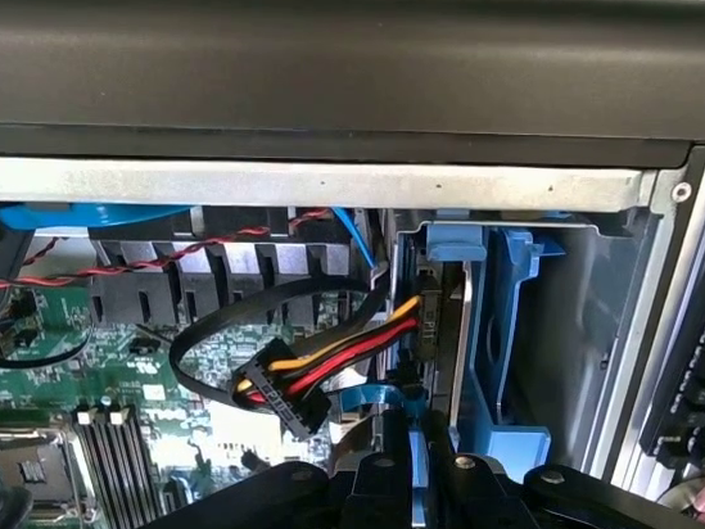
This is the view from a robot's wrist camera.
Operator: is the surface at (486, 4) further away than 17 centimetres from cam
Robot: no
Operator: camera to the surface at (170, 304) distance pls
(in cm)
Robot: ~22.5 centimetres
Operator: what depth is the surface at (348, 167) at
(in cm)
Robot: ~12.4 centimetres
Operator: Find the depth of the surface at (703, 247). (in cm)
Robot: ~31.0 centimetres
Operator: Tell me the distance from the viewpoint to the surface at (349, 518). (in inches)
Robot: ~3.2 inches
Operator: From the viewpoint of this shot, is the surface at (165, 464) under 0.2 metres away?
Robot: no
